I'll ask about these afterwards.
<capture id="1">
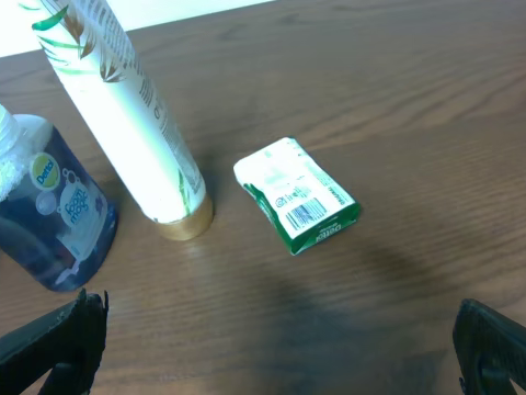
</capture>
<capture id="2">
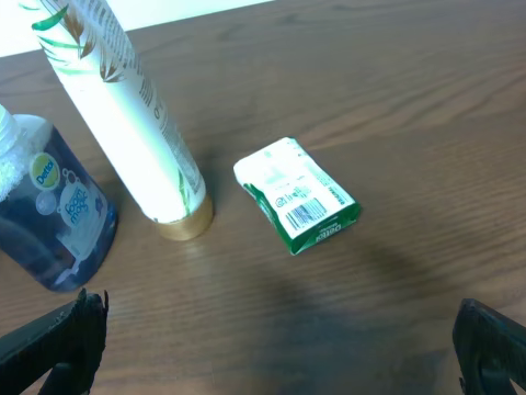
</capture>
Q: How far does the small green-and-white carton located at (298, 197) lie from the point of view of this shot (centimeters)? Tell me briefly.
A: 24.2 cm from the camera.
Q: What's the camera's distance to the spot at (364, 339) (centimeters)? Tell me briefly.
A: Approximately 20.2 cm.
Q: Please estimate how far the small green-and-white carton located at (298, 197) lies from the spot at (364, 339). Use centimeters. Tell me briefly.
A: Roughly 9.7 cm in a straight line.
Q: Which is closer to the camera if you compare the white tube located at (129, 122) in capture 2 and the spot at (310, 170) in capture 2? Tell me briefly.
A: The white tube located at (129, 122) in capture 2, by the look of it.
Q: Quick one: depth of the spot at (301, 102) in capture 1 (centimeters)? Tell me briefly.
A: 36.2 cm.
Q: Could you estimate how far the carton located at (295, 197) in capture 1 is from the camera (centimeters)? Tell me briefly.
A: The carton located at (295, 197) in capture 1 sits about 24.3 cm away.
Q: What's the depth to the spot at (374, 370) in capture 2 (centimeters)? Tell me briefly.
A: Approximately 19.1 cm.
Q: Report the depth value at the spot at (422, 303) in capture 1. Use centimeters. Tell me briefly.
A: 21.0 cm, roughly.
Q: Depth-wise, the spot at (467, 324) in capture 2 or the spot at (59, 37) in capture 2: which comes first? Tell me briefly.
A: Pretty sure it's the spot at (467, 324) in capture 2.
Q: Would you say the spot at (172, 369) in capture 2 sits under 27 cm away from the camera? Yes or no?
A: Yes
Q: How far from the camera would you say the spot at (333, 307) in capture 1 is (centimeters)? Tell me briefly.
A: About 21.8 cm from the camera.
